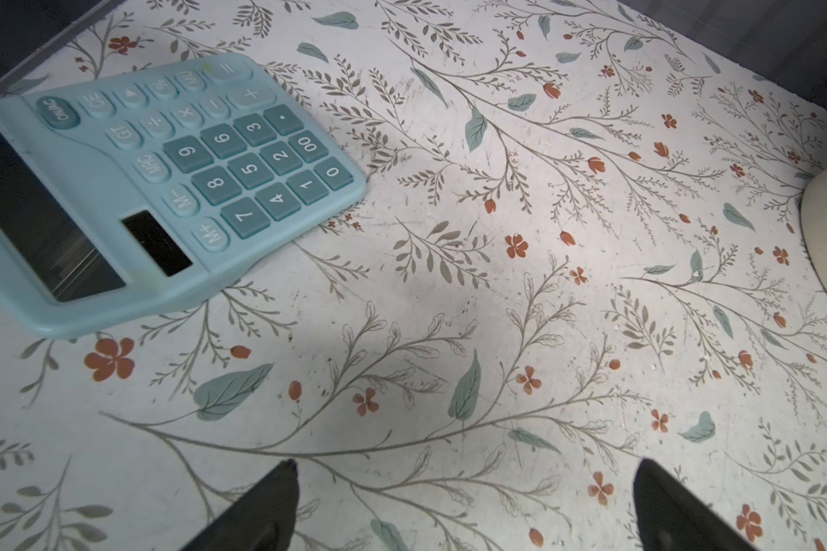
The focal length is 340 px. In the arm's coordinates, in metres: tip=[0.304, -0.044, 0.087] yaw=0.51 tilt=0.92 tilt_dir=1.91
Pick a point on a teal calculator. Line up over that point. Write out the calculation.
Teal calculator: pixel (154, 175)
Going straight down, the gripper lands at: (424, 473)
Error right in the picture ≈ -0.133 m
Error up in the picture ≈ 0.115 m
Picture right, in the arm's axes = (cos(yaw), sin(yaw)) = (cos(0.51), sin(0.51)) = (0.873, 0.488)
Picture up, in the arm's axes = (-sin(yaw), cos(yaw)) = (-0.488, 0.873)
Move = error right * picture right + error up * picture up = -0.133 * (0.873, 0.488) + 0.115 * (-0.488, 0.873) = (-0.172, 0.035) m
Goal = tip + move = (0.304, -0.044) + (-0.172, 0.035) = (0.132, -0.009) m
Length of the move = sqrt((-0.172)^2 + 0.035^2) = 0.176 m
Lined up before the move (within 0.02 m)? 0.176 >= 0.02, so no
